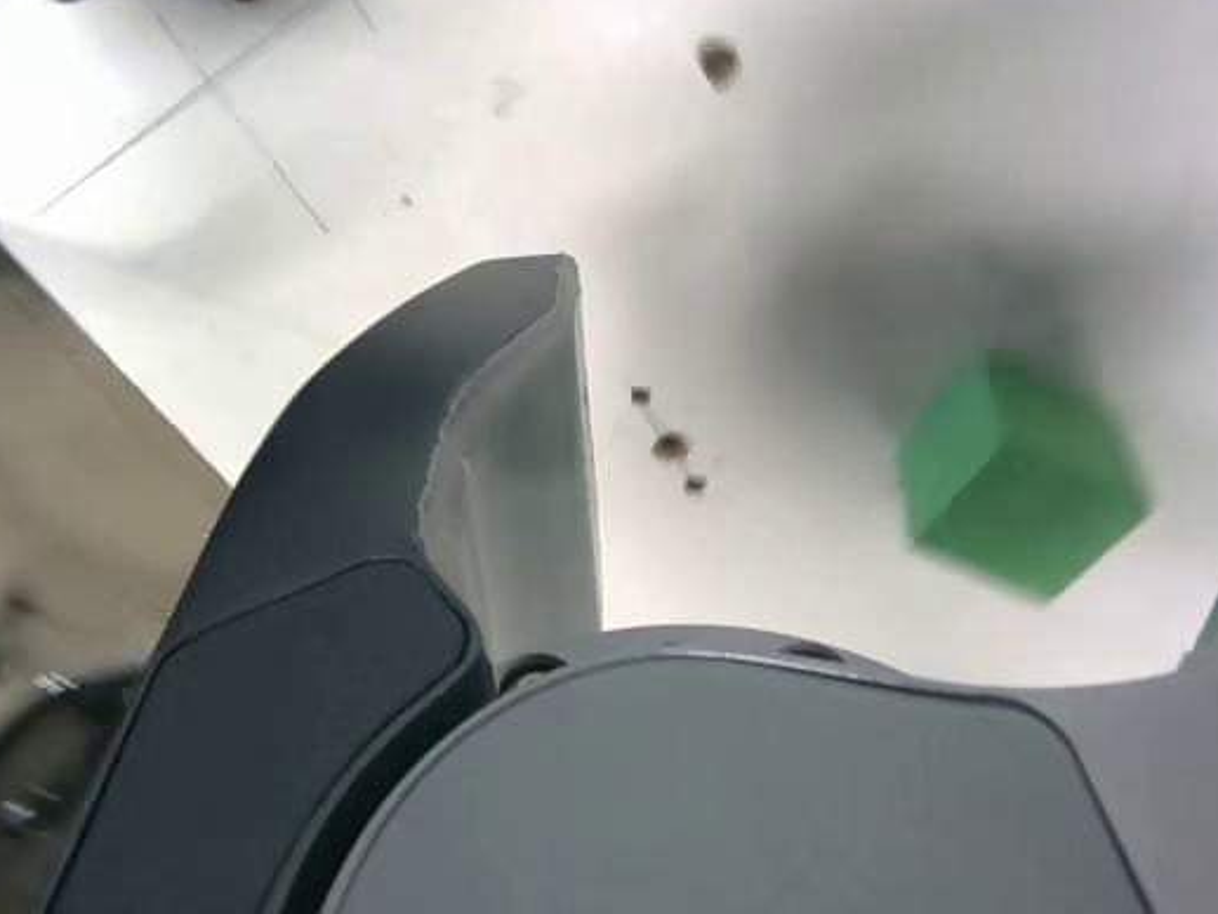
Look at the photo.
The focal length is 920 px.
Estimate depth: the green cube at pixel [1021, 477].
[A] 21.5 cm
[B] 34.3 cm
A
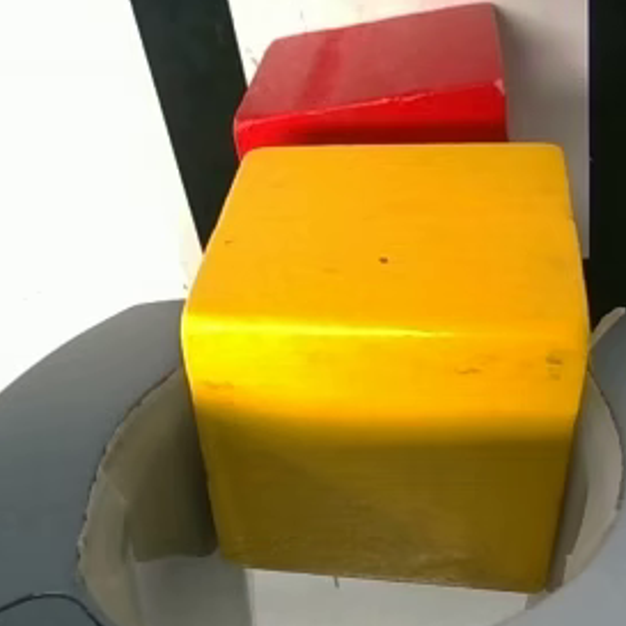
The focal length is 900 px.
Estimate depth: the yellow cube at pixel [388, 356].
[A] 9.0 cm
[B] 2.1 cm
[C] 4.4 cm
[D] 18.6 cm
A
